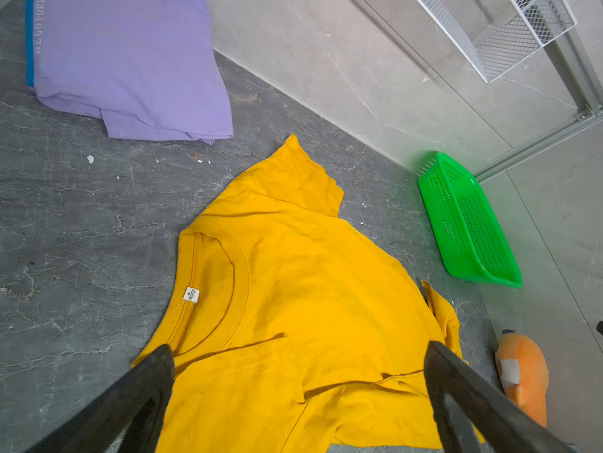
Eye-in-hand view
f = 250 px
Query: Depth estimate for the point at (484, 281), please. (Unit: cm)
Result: 65 centimeters or so.
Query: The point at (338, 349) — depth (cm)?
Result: Close to 38 centimeters.
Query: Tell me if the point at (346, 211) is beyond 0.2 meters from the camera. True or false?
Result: true
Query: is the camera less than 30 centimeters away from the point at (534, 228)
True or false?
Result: false
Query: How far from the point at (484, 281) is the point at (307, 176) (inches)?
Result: Around 21 inches.
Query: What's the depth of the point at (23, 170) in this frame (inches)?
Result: Somewhere near 10 inches.
